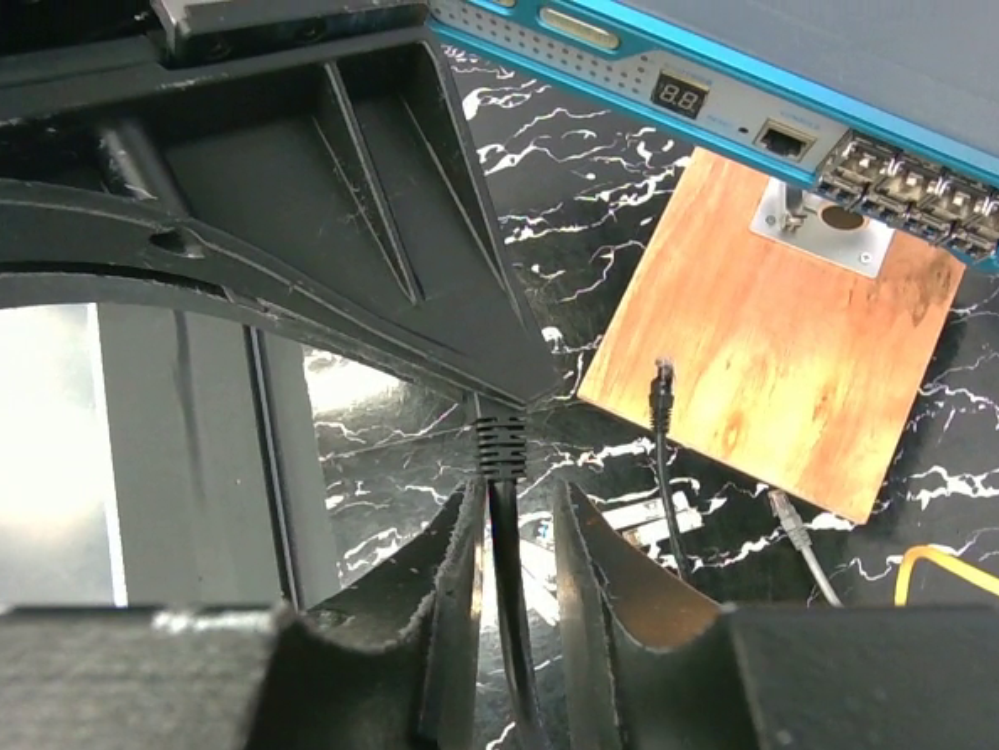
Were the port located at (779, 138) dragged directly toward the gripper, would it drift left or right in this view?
left
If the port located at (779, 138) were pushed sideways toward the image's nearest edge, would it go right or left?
right
